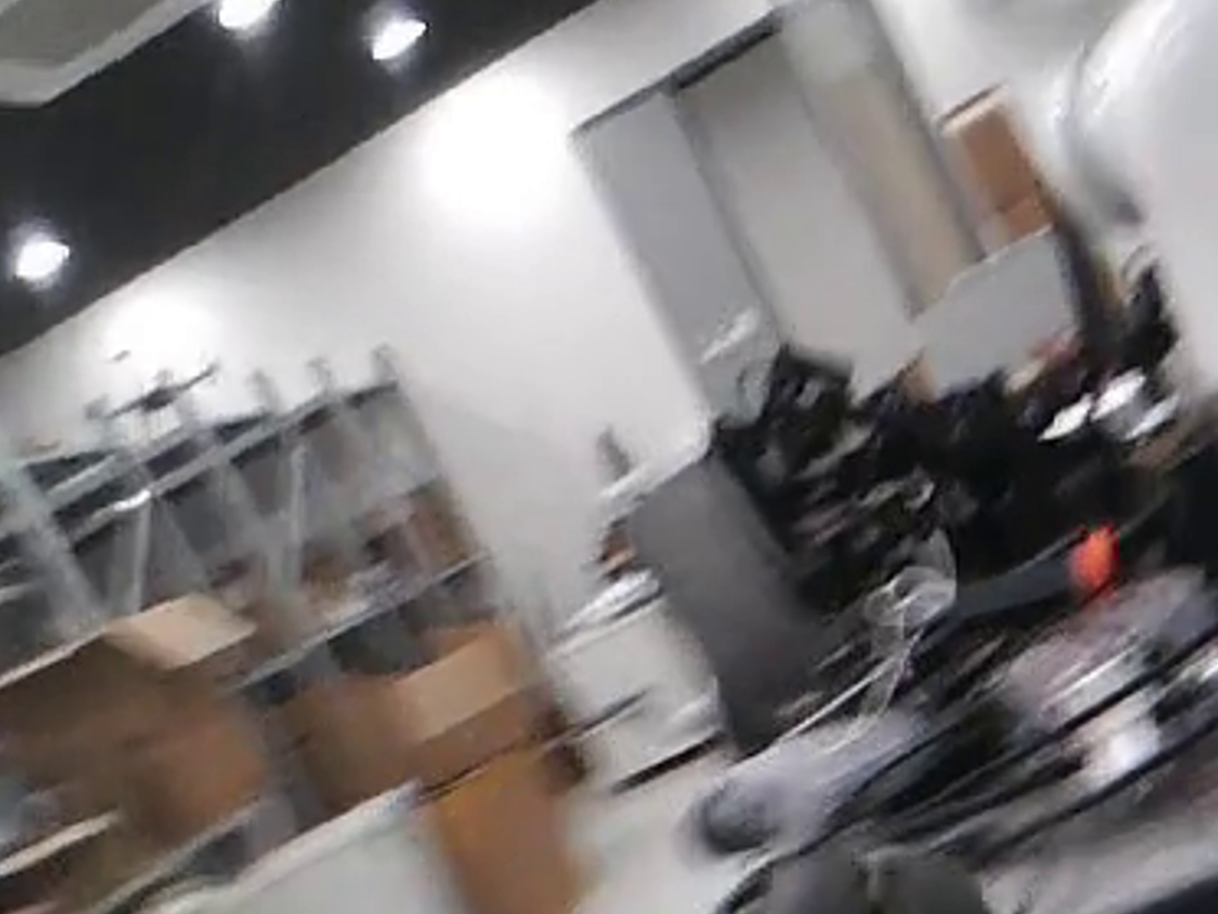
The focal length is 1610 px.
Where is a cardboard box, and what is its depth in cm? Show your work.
Position in the image: (499, 823)
Endpoints: (457, 881), (567, 838)
Apparent size = √((567 - 457)² + (881 - 838)²) = 118 px
Actual size ≈ 24.3 cm
Depth = focal length · actual size / apparent size = 1610 · 24.3 / 118 = 331.6 cm
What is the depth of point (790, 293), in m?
4.382
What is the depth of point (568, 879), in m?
3.444
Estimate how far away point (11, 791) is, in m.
3.418
